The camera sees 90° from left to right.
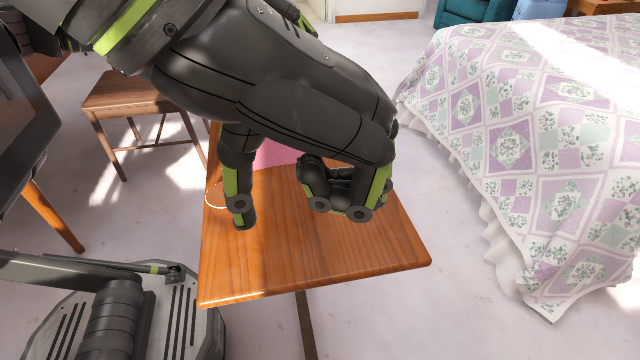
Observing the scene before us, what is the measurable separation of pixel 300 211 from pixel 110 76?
1.632m

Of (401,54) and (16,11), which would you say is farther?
(401,54)

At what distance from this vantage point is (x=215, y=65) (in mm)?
104

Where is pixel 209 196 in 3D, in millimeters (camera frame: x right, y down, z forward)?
(-194, 29, 562)

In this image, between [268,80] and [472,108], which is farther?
[472,108]

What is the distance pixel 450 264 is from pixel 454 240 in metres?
0.139

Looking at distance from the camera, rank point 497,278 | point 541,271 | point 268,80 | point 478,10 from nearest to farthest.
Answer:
point 268,80
point 541,271
point 497,278
point 478,10

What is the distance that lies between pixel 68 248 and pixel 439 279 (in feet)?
5.311

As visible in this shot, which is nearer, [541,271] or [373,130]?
[373,130]

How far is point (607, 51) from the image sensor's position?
1581 millimetres

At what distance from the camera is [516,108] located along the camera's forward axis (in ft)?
4.504

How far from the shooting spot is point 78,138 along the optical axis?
205.1cm

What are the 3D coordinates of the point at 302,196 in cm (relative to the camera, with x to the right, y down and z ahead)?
(-3.5, 3.3, 63.4)

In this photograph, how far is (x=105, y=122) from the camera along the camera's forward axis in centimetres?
219.2

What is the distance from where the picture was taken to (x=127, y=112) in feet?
4.962

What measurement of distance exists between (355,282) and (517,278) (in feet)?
2.005

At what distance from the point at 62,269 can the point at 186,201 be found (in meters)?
0.805

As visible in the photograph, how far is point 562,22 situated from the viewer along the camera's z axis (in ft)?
6.318

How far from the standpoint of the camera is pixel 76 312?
0.958 metres

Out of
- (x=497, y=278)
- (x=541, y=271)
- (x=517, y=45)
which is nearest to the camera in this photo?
(x=541, y=271)

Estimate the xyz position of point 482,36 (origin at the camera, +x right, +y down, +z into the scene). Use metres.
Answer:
(0.882, -0.779, 1.740)

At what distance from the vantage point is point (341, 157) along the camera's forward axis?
0.131 m

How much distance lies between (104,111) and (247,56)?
1711 mm
